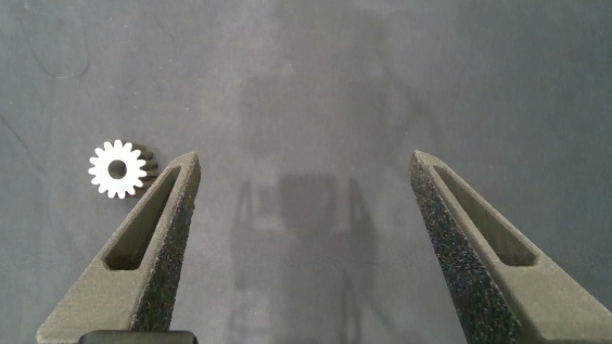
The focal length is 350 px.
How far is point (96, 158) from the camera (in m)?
0.251
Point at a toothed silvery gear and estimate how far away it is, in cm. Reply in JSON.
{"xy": [123, 170], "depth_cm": 26.4}
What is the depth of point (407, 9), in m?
0.264
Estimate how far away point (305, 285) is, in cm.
27.2
